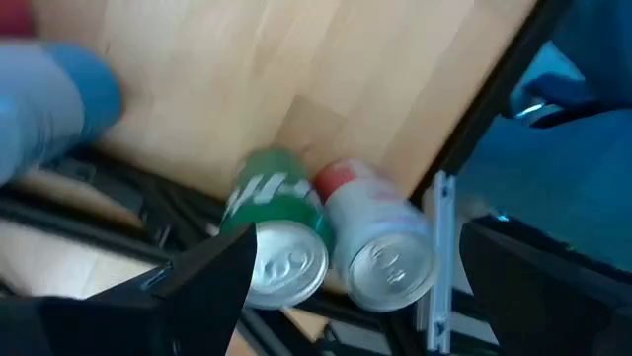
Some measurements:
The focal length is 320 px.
Question: Relative to the camera, is point <390, 316> farther off than the green can at <276, 232>? Yes or no?
Answer: yes

Question: Kindly provide the distance between point <406, 215> and the green can at <276, 232>.
Answer: 7.9cm

Question: Quick one: depth of point <488, 76>?
Answer: 27.3cm

